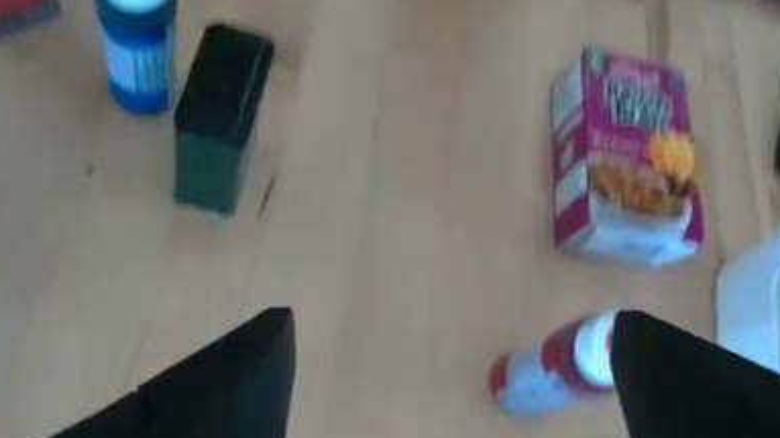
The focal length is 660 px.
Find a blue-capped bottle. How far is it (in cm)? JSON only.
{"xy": [133, 5], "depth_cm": 27.7}
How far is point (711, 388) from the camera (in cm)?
7.9
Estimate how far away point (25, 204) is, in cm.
31.7
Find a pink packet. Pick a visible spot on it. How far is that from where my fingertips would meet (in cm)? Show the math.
Where the fingertips would meet: at (463, 339), depth ≈ 10.9 cm
Pink packet: at (626, 149), depth ≈ 38.2 cm
Ahead = object depth - fingertip depth = 38.2 - 10.9 = 27.3 cm
Right of the fingertips ≈ 12.1 cm
Down from the fingertips ≈ -6.3 cm
Straight-line distance = √(ahead² + right² + down²) = √(27.3² + 12.1² + (-6.3)²) = 30.5 cm
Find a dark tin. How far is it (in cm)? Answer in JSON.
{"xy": [223, 113], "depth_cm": 27.4}
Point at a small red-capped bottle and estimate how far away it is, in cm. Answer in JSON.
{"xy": [552, 363], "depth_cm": 29.1}
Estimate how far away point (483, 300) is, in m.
0.367
